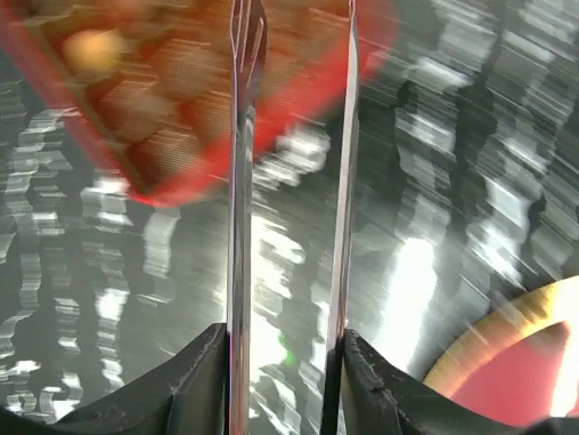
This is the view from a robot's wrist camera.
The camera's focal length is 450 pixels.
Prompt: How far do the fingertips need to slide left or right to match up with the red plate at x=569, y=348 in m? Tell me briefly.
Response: For the red plate at x=569, y=348: 0.205 meters to the right.

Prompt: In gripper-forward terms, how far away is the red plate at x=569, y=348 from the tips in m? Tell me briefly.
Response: 0.089 meters in the pointing direction.

